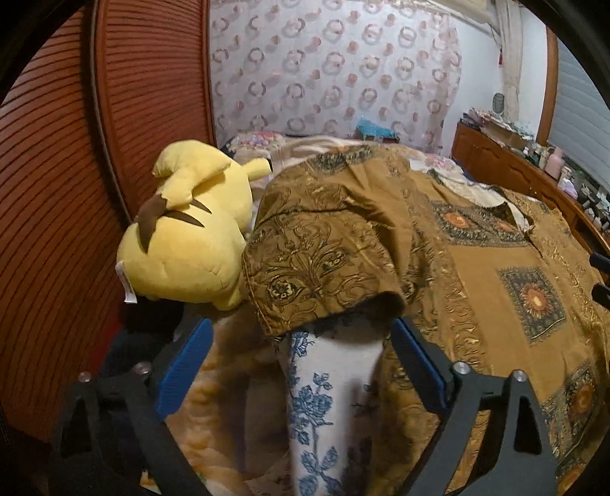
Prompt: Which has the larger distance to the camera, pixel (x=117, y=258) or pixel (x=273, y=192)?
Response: pixel (x=117, y=258)

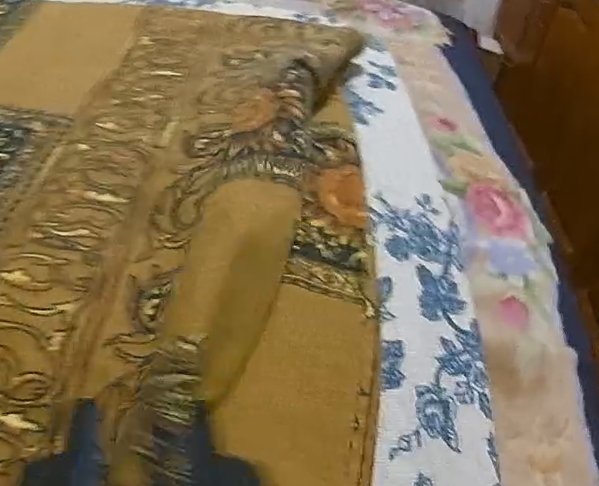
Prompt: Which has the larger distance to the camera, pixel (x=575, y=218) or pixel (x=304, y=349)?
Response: pixel (x=575, y=218)

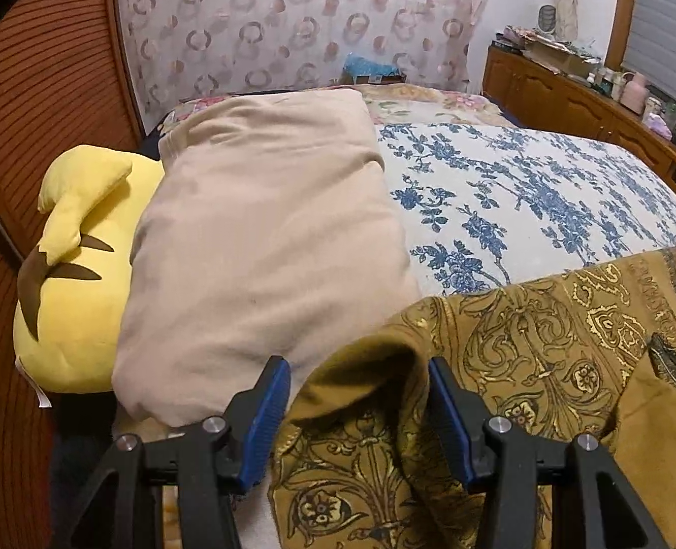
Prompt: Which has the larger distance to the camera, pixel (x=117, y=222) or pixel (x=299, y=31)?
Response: pixel (x=299, y=31)

